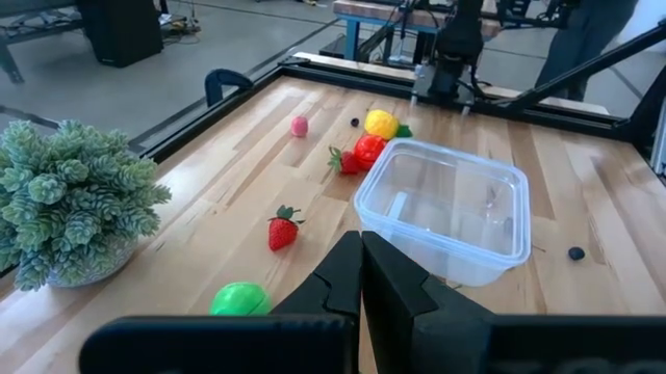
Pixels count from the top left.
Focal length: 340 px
The bushy grey-green plant is positioned to the gripper's left.
To line the gripper up with the red tomato, it needs to move 0.039 meters to the right.
Counting only the direction the gripper points, the red tomato is ahead of the jaw tips by 0.384 meters.
